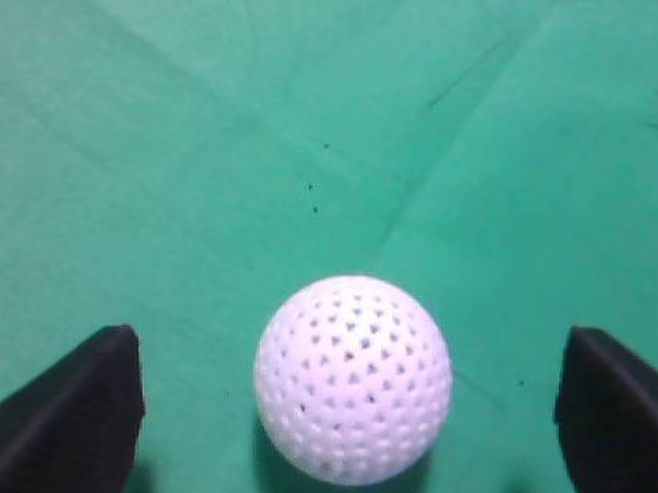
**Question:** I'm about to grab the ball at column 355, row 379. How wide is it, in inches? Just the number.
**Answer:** 1.5

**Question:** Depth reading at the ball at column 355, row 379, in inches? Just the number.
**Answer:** 4.9

